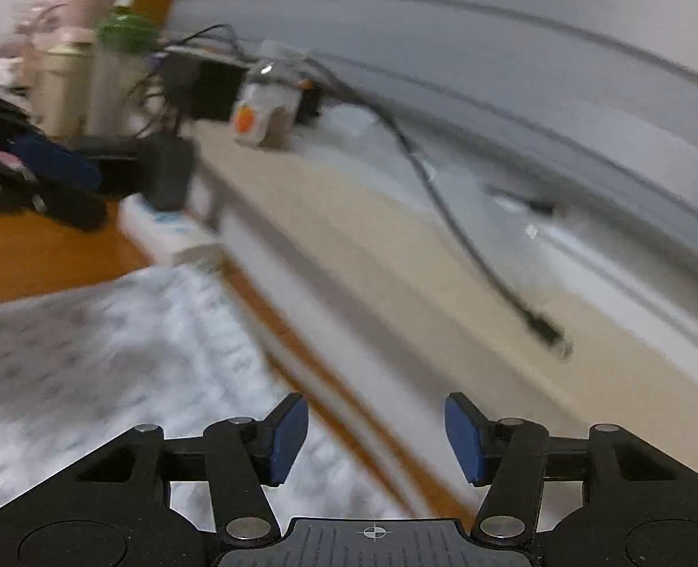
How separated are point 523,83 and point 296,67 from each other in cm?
17.7

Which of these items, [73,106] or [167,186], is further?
[73,106]

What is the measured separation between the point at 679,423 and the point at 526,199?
183 millimetres

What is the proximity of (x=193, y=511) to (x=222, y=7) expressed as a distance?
726 mm

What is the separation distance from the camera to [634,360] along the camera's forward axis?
7.68 inches

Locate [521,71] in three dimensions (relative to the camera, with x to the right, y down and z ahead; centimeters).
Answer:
(11.8, -15.1, 26.2)

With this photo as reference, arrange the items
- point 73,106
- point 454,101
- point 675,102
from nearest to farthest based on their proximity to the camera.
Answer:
point 675,102 → point 454,101 → point 73,106

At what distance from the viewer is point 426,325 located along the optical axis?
19.2 centimetres

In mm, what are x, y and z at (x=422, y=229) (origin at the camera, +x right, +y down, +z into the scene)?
(45, -33, 261)

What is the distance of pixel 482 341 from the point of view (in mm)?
171

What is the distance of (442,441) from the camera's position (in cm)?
23.6

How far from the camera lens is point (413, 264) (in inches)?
8.47

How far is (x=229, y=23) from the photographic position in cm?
57.8

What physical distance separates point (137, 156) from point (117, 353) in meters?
0.29

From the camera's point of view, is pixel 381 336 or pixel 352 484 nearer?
pixel 352 484

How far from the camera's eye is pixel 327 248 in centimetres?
23.9

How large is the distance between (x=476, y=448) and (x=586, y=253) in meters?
0.21

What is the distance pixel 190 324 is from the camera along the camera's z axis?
265 mm

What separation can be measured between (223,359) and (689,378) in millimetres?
287

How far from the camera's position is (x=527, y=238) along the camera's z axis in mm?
266

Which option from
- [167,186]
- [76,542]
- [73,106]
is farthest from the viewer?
[73,106]

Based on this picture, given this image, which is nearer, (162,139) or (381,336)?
(381,336)

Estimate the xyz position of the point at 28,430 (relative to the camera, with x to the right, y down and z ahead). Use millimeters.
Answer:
(-163, 70, 165)
